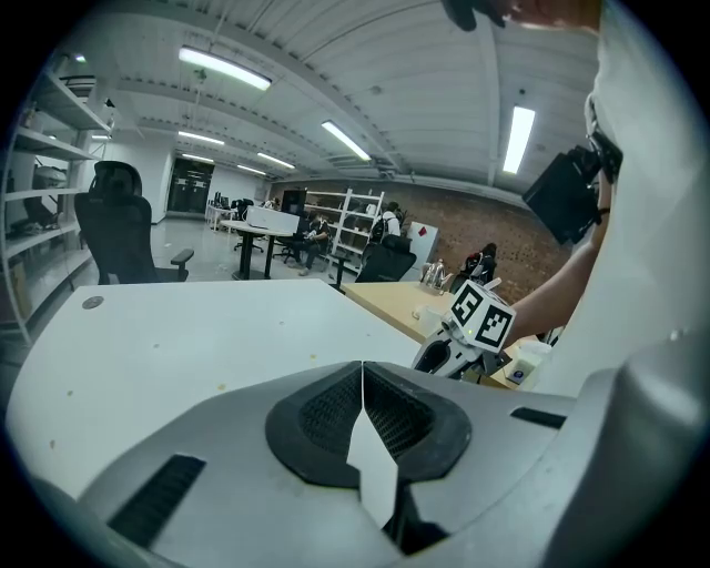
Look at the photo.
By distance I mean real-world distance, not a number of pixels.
spatial distance the spot at pixel [501, 332] to the spot at pixel [286, 296] = 49.4 cm
further back: the spot at pixel [260, 304] or the spot at pixel [242, 371] = the spot at pixel [260, 304]
distance camera to the spot at pixel [377, 302] = 65.2 cm
the spot at pixel [286, 296] observed depth = 46.4 cm
estimated depth of the spot at pixel [378, 169] = 350.2 cm
nearest to cam (the spot at pixel [408, 159]|the spot at pixel [501, 332]) = the spot at pixel [501, 332]
